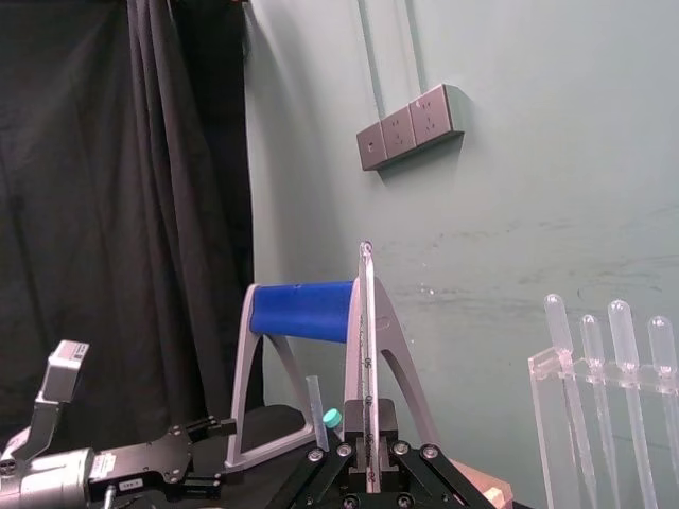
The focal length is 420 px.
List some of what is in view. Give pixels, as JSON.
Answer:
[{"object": "thermometer", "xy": [367, 361]}]

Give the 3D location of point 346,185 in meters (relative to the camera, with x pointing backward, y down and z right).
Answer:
(-1.069, -0.195, 0.007)

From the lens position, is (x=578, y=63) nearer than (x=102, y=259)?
Yes

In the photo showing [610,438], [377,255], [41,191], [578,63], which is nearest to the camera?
[610,438]

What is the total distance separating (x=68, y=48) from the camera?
1.176 meters

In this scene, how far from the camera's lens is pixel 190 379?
109.8cm

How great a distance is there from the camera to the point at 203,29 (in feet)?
4.218

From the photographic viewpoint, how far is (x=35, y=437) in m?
0.379

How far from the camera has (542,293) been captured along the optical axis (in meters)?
0.678

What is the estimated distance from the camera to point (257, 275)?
61.38 inches

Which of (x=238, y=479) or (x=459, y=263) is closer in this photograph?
(x=238, y=479)

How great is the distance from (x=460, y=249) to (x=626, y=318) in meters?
0.503

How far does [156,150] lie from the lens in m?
1.076

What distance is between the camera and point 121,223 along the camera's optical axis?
120.2 cm

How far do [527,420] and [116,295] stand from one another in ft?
3.603

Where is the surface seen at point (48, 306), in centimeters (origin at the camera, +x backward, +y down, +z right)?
(-112.8, 12.5, -80.5)

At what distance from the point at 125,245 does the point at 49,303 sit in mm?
248

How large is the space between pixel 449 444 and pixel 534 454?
20.8 centimetres
